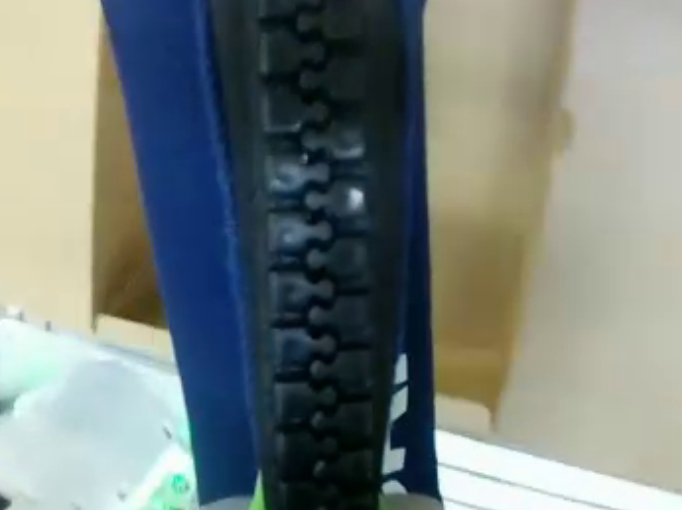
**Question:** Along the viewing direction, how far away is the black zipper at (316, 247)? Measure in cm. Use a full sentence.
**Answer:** Seen from the camera, the black zipper at (316, 247) lies at a depth of 9.9 centimeters.

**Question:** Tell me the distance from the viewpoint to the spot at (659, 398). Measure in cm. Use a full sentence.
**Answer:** Along the camera's viewing axis, the spot at (659, 398) is 33.7 centimeters out.

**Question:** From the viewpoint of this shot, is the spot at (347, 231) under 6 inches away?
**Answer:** yes

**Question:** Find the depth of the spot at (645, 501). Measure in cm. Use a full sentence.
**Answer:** The spot at (645, 501) is at a depth of 49.7 centimeters.

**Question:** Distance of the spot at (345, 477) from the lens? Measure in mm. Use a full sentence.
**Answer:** The distance between the lens and the spot at (345, 477) is 111 millimeters.

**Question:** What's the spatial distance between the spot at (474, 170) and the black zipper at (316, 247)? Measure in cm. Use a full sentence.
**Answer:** The Euclidean distance from the spot at (474, 170) to the black zipper at (316, 247) measures 24.5 centimeters.

